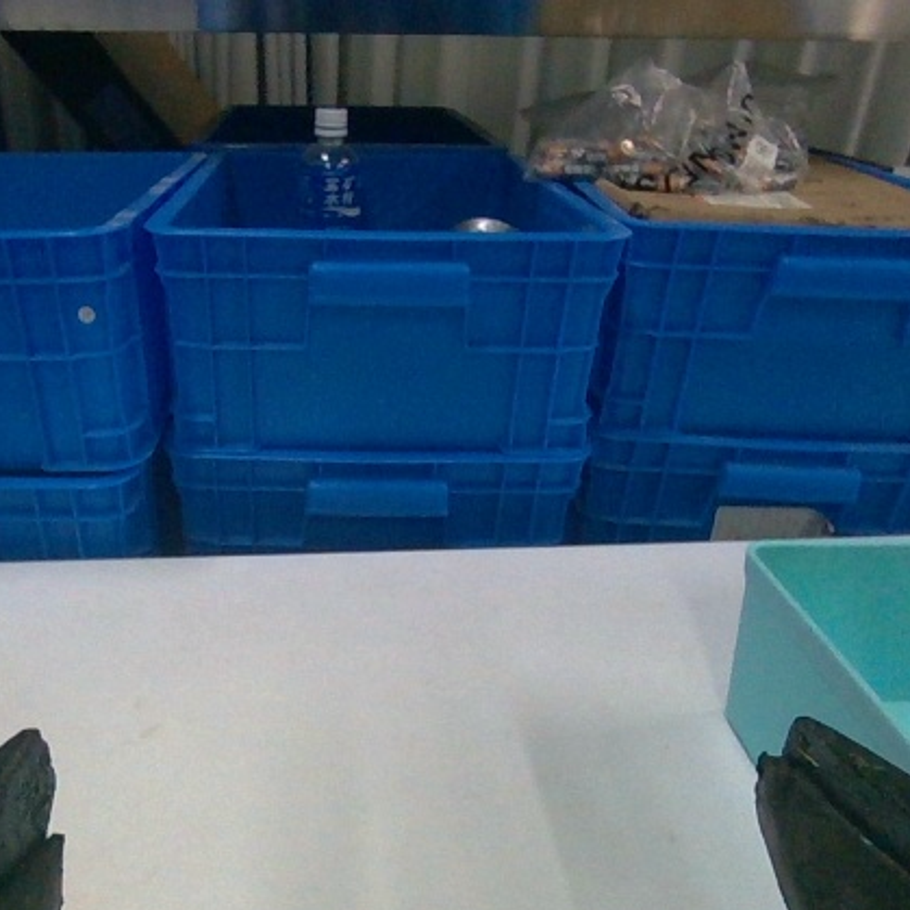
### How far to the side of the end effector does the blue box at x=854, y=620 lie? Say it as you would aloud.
two hundred fifty-six millimetres to the right

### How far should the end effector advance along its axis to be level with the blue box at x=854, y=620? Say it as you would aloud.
two hundred ninety-one millimetres

